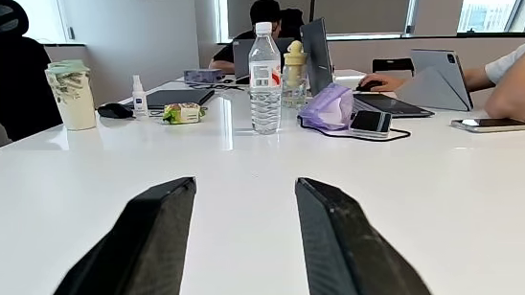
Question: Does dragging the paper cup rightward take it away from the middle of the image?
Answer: No.

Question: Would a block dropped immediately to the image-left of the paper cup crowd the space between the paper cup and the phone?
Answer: No.

